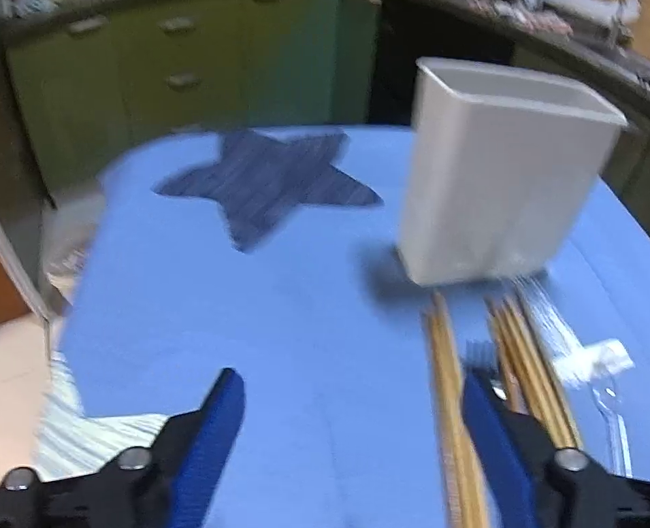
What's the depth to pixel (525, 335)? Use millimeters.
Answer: 287 millimeters
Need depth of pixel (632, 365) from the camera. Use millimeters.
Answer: 267 millimeters
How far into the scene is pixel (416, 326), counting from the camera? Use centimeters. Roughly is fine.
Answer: 29 centimeters
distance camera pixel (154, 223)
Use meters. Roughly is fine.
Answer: 0.37 meters
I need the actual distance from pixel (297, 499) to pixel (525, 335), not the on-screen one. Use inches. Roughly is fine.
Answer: 8 inches
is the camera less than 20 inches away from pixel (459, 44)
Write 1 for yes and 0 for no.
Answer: 0
